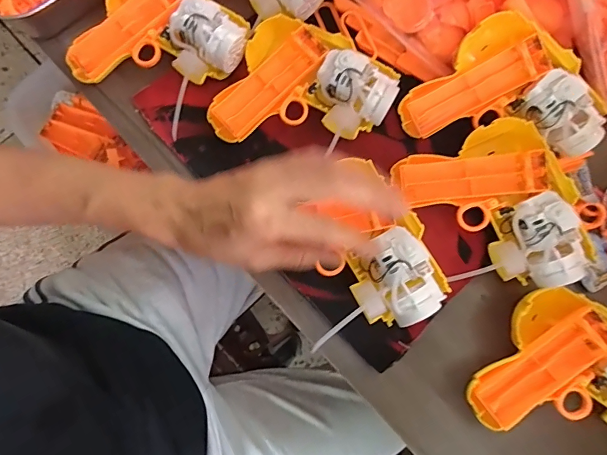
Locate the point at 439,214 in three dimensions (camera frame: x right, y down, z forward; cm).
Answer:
(11.6, -1.1, 36.7)

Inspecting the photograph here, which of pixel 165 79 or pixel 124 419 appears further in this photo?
pixel 165 79

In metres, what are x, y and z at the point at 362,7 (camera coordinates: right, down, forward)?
(0.055, -0.210, 0.388)

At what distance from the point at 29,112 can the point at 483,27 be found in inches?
25.11

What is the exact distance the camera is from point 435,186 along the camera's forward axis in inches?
14.12

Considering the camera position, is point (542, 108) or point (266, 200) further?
point (542, 108)

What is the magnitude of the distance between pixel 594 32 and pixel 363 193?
0.254 meters

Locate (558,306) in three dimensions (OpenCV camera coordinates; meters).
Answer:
(0.207, 0.063, 0.360)

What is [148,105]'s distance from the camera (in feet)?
1.201

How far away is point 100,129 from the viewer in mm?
578

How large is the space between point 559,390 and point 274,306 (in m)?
0.765

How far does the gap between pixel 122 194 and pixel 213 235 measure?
0.079 m

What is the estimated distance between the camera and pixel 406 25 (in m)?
0.369

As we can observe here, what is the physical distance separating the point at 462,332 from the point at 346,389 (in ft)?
0.616

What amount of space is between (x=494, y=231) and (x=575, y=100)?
4.90 inches

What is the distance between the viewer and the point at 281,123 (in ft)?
1.186

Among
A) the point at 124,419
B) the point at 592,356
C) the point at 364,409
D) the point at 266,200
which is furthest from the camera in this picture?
the point at 364,409

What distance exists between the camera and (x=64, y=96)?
61.1 cm

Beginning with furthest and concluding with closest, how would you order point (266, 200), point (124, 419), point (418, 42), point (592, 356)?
point (418, 42) > point (592, 356) > point (124, 419) > point (266, 200)

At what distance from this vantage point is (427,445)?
347 mm

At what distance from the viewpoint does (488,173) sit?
351 millimetres

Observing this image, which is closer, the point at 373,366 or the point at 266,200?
the point at 266,200

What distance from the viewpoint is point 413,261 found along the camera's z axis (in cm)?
32.5
